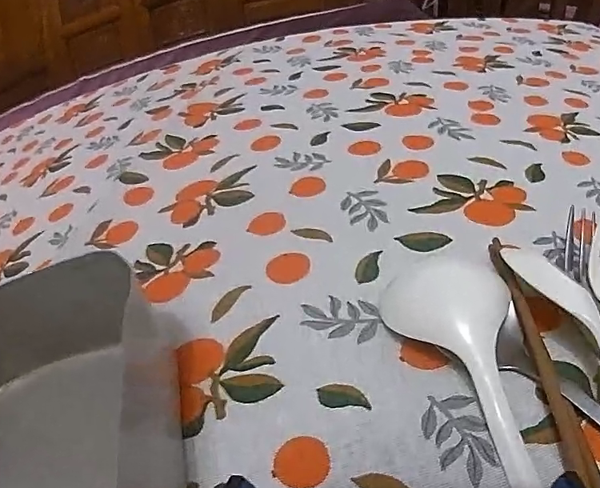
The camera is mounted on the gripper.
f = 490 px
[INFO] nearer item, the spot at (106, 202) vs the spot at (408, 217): The spot at (408, 217)
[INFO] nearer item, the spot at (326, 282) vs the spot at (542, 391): The spot at (542, 391)
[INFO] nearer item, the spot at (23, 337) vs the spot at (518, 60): The spot at (23, 337)
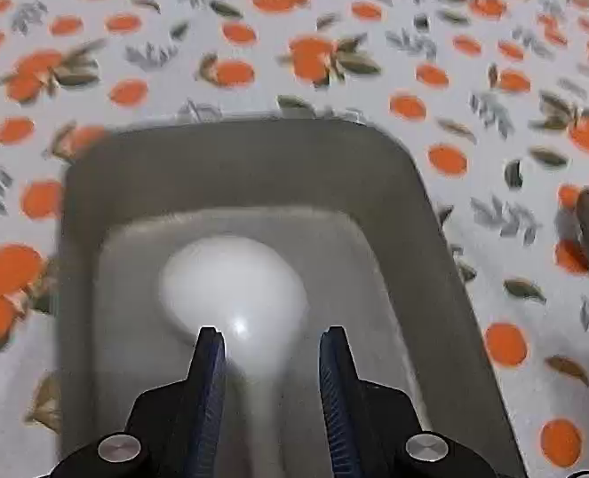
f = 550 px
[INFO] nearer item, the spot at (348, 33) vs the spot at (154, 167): The spot at (154, 167)
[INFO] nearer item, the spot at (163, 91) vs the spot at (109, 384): The spot at (109, 384)
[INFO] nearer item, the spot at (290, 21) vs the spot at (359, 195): The spot at (359, 195)
